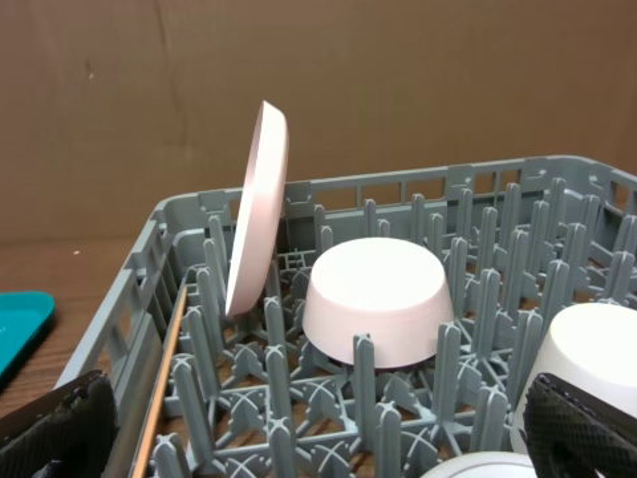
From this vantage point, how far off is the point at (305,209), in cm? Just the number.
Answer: 47.4
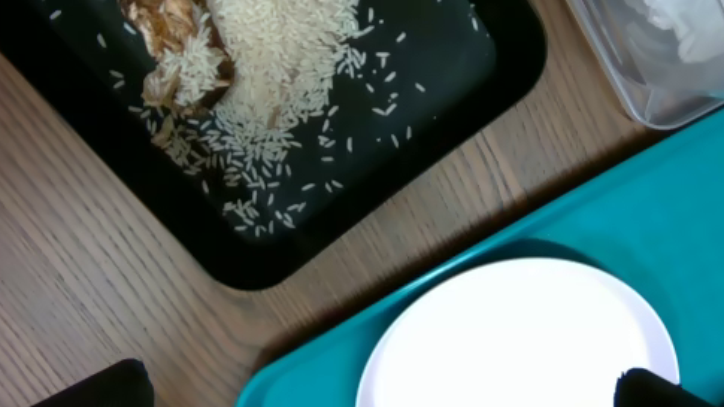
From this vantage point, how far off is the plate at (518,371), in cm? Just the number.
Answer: 28.2
